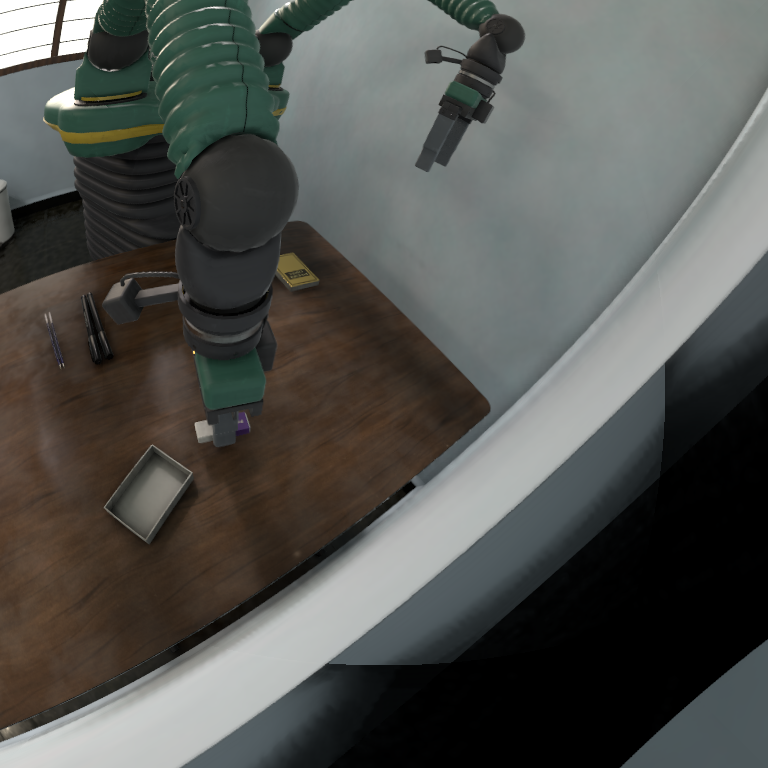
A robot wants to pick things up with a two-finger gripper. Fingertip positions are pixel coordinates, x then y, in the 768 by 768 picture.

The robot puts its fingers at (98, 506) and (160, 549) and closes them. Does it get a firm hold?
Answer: No

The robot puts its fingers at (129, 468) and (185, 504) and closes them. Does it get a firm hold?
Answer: Yes

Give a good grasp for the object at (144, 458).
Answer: [[123, 474], [180, 515]]

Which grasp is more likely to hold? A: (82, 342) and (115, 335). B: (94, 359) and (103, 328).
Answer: A

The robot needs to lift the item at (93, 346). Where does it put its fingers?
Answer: [[81, 331], [107, 321]]

